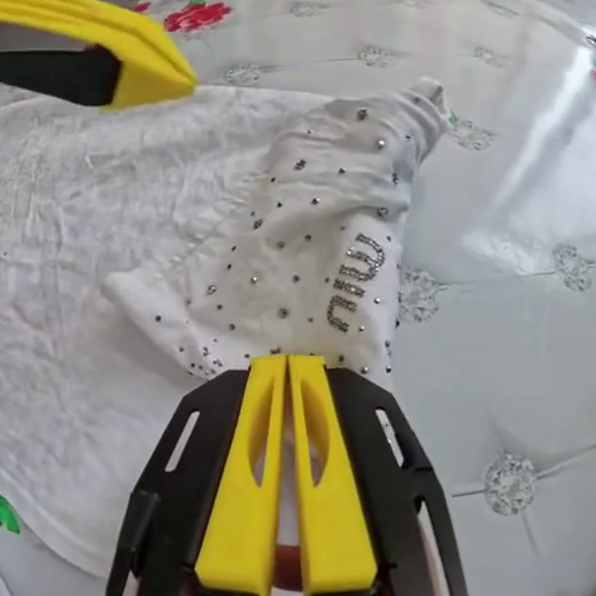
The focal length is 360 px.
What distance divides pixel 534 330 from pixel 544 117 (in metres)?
0.248

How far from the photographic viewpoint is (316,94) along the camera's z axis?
320 millimetres

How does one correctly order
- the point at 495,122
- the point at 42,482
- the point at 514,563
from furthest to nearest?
the point at 495,122, the point at 42,482, the point at 514,563

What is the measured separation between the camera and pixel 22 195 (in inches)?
12.22

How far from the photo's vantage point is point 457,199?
10.49 inches

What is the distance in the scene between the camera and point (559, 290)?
9.28 inches

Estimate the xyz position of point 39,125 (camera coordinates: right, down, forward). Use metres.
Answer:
(-0.320, -0.239, 0.362)

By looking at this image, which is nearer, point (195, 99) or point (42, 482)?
point (42, 482)

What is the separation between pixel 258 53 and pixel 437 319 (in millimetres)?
344

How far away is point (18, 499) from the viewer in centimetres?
19.5

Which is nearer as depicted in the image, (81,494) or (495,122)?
(81,494)

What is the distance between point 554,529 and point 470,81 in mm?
411

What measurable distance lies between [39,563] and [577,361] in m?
0.441

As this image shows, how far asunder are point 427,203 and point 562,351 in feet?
0.488

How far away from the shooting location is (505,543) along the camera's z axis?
6.87 inches

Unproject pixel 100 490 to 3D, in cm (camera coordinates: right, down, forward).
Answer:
(-13.8, 13.0, 19.8)

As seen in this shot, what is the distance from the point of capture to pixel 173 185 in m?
0.280

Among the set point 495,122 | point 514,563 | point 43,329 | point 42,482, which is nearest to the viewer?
point 514,563

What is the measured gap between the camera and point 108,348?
234 mm

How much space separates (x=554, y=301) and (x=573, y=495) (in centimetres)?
14.1

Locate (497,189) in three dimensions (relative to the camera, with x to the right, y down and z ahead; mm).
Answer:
(165, -96, 270)

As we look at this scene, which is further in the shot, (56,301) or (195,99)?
(195,99)

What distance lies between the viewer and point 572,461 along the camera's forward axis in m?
0.191
